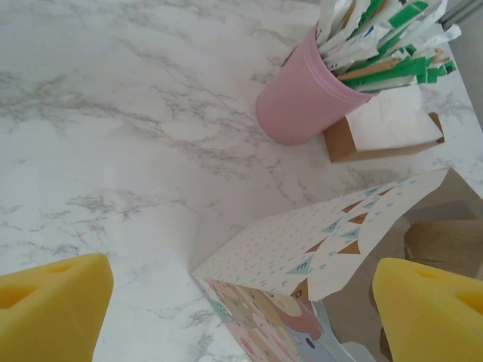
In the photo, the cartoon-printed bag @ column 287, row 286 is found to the right of the gripper.
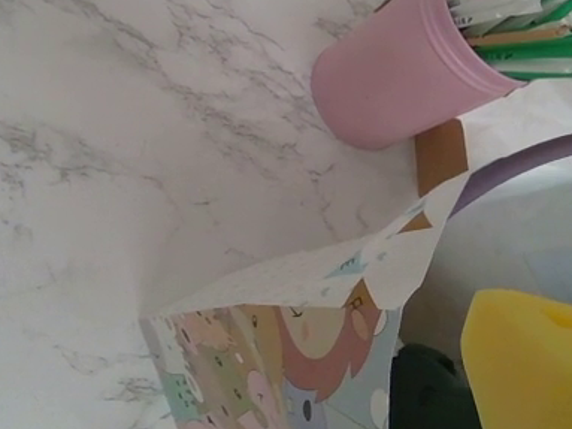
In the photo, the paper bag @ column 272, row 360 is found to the right of the gripper.
